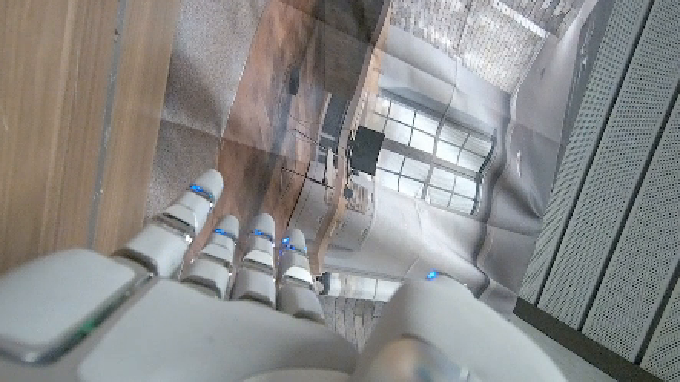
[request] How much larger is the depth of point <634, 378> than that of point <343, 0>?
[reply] 59.0 centimeters
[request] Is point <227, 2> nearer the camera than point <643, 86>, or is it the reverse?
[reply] Point <227, 2>
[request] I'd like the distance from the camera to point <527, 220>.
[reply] 80.1 centimeters
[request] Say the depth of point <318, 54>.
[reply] 58.4 centimeters
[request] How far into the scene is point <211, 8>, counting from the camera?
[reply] 51.1 centimeters
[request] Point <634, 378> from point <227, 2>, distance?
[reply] 157.2 centimeters
